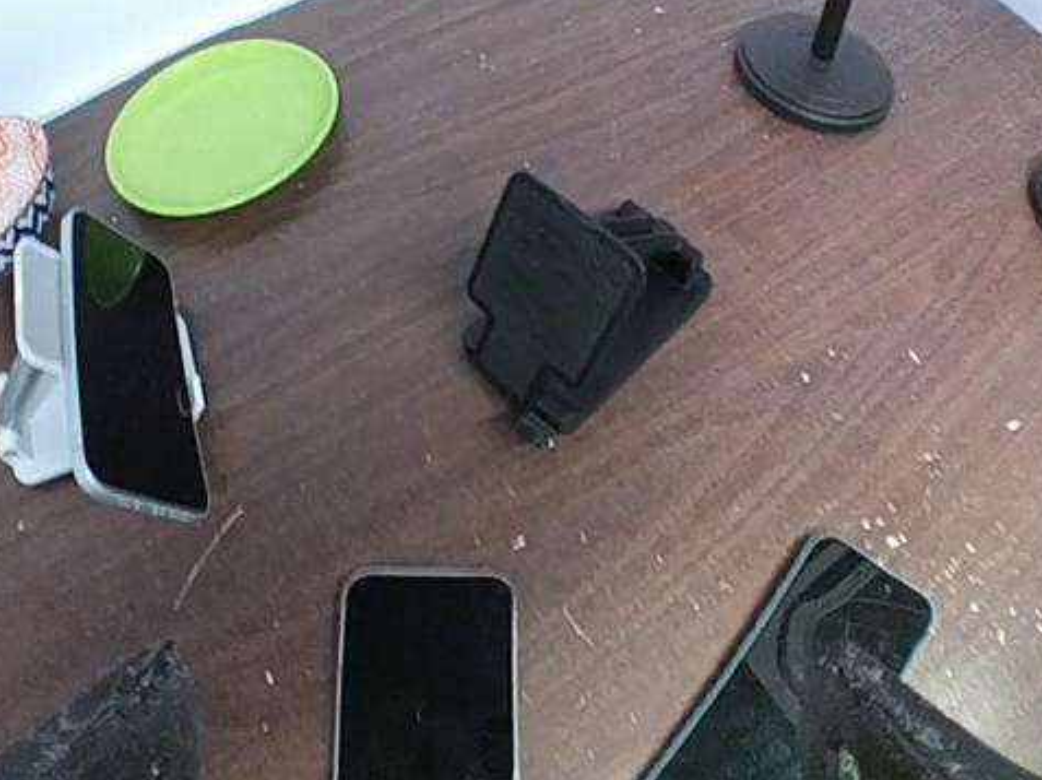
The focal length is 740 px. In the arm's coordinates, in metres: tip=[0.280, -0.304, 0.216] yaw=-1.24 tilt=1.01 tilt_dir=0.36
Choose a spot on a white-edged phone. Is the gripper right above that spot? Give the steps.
White-edged phone: at (427, 636)
Where the gripper would land: (514, 728)
Error right in the image ≈ -0.035 m
Error up in the image ≈ 0.037 m
Image right, in the arm's axes = (cos(yaw), sin(yaw)) = (cos(-1.24), sin(-1.24)) = (0.325, -0.946)
Image up, in the arm's axes = (-sin(yaw), cos(yaw)) = (0.946, 0.325)
Move = error right × image right + error up × image up = -0.035 × (0.325, -0.946) + 0.037 × (0.946, 0.325) = (0.024, 0.045) m
New position = tip + move = (0.280, -0.304) + (0.024, 0.045) = (0.304, -0.259) m
Length of the move = √(0.024² + 0.045²) = 0.051 m
Lined up (within 0.02 m)? 0.051 ≥ 0.02, so no
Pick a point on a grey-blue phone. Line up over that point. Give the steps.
Grey-blue phone: at (728, 763)
Where the gripper would land: (514, 728)
Error right in the image ≈ 0.086 m
Error up in the image ≈ -0.019 m
Image right, in the arm's axes = (cos(yaw), sin(yaw)) = (cos(-1.24), sin(-1.24)) = (0.325, -0.946)
Image up, in the arm's axes = (-sin(yaw), cos(yaw)) = (0.946, 0.325)
Move = error right × image right + error up × image up = 0.086 × (0.325, -0.946) + (-0.019) × (0.946, 0.325) = (0.010, -0.088) m
New position = tip + move = (0.280, -0.304) + (0.010, -0.088) = (0.290, -0.392) m
Length of the move = √(0.010² + (-0.088)²) = 0.089 m
Lined up already (within 0.02 m)? 0.089 ≥ 0.02, so no
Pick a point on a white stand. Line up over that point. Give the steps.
White stand: at (29, 392)
Where the gripper would land: (514, 728)
Error right in the image ≈ -0.224 m
Error up in the image ≈ 0.123 m
Image right, in the arm's axes = (cos(yaw), sin(yaw)) = (cos(-1.24), sin(-1.24)) = (0.325, -0.946)
Image up, in the arm's axes = (-sin(yaw), cos(yaw)) = (0.946, 0.325)
Move = error right × image right + error up × image up = -0.224 × (0.325, -0.946) + 0.123 × (0.946, 0.325) = (0.044, 0.252) m
New position = tip + move = (0.280, -0.304) + (0.044, 0.252) = (0.324, -0.052) m
Length of the move = √(0.044² + 0.252²) = 0.256 m
Lined up already (within 0.02 m)? 0.256 ≥ 0.02, so no
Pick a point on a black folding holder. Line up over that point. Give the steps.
Black folding holder: at (577, 293)
Where the gripper would land: (514, 728)
Error right in the image ≈ 0.024 m
Error up in the image ≈ 0.154 m
Image right, in the arm's axes = (cos(yaw), sin(yaw)) = (cos(-1.24), sin(-1.24)) = (0.325, -0.946)
Image up, in the arm's axes = (-sin(yaw), cos(yaw)) = (0.946, 0.325)
Move = error right × image right + error up × image up = 0.024 × (0.325, -0.946) + 0.154 × (0.946, 0.325) = (0.153, 0.027) m
New position = tip + move = (0.280, -0.304) + (0.153, 0.027) = (0.433, -0.277) m
Length of the move = √(0.153² + 0.027²) = 0.155 m
Lined up already (within 0.02 m)? 0.155 ≥ 0.02, so no
